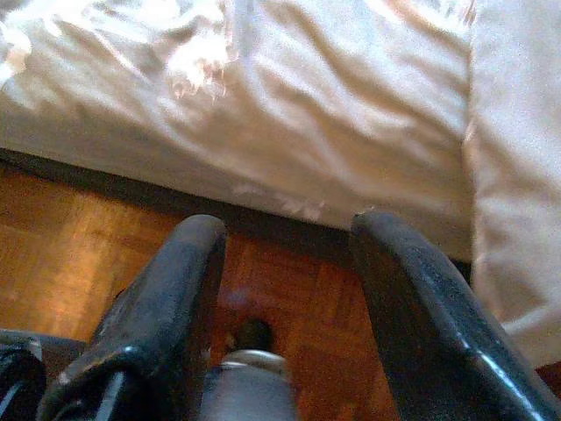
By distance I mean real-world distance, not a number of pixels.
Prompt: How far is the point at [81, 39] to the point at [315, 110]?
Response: 19.6 centimetres

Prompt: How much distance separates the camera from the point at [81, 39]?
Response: 28.2 centimetres

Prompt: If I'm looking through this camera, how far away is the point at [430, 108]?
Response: 25.0 centimetres

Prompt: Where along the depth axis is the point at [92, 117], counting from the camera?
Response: 31.5 centimetres

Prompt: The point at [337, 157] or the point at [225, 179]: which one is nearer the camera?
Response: The point at [337, 157]

